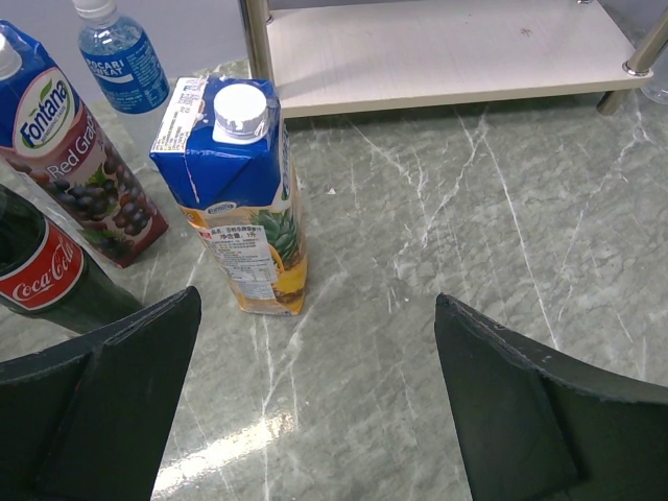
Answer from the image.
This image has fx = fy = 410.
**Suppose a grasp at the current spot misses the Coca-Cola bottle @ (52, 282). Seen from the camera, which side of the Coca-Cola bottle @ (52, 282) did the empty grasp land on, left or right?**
Right.

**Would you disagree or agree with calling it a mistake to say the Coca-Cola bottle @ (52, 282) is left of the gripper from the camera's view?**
Disagree.

